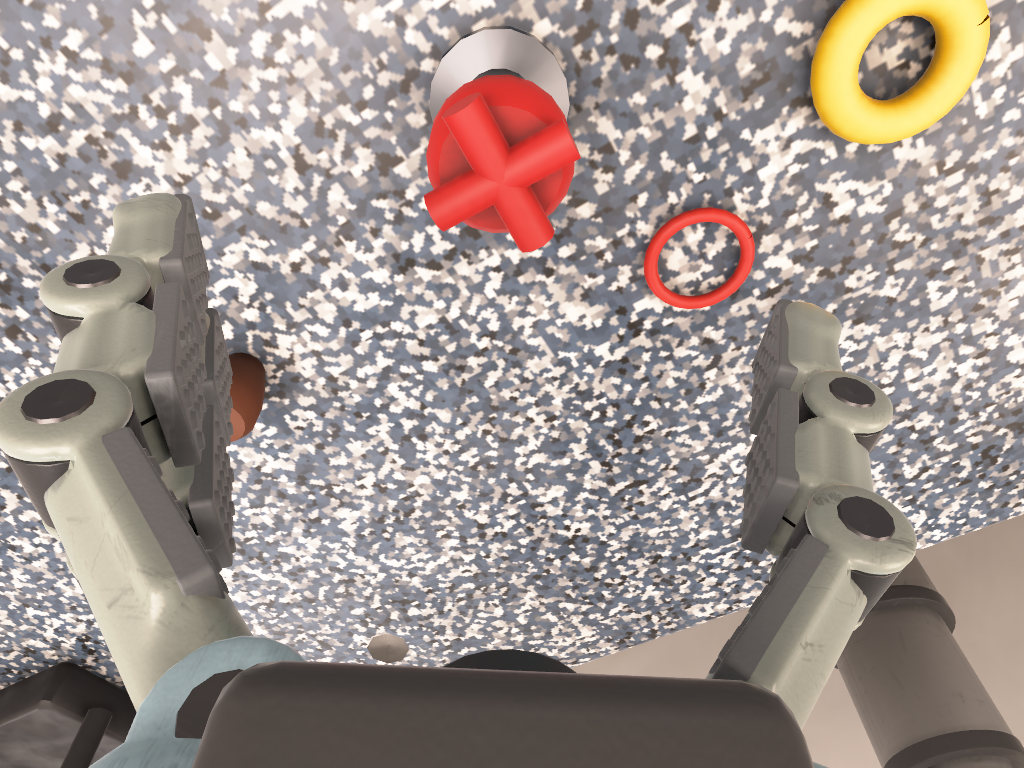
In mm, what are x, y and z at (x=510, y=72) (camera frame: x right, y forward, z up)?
(-1, 234, 109)

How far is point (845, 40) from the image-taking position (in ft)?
0.750

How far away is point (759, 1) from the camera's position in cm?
23.5

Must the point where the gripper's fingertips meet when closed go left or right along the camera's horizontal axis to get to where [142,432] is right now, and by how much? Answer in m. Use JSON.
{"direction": "left", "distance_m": 0.045}

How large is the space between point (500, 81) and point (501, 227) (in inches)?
1.59

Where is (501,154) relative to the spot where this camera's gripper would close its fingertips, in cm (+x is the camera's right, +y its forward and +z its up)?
(0.1, 3.6, 4.7)

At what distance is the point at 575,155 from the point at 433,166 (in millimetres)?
42

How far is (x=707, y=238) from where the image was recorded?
11.34 inches

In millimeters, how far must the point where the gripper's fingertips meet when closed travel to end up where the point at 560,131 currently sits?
63

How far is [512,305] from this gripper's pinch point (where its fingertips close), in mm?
162

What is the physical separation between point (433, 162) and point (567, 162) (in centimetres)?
4.0

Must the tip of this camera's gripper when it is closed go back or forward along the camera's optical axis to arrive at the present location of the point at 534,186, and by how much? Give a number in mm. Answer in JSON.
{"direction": "forward", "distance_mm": 51}

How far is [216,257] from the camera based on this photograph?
288 millimetres

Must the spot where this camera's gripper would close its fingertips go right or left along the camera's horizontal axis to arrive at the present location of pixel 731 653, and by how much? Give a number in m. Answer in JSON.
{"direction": "right", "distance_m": 0.029}

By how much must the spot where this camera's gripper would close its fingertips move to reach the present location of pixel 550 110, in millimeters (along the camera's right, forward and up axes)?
(14, 42, 61)

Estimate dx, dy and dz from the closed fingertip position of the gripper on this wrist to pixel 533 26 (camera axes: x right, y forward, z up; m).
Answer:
(0.011, 0.093, 0.112)

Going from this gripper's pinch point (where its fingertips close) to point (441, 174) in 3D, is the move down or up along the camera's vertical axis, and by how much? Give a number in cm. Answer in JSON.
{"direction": "up", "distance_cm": 4.5}

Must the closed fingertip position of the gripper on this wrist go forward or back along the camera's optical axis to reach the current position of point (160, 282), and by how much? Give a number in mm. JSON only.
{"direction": "back", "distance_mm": 33}

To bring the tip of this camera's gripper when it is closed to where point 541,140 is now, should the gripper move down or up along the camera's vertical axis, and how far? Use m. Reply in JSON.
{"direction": "up", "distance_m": 0.050}

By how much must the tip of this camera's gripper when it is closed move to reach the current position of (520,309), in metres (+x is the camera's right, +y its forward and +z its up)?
(0.008, 0.162, 0.019)
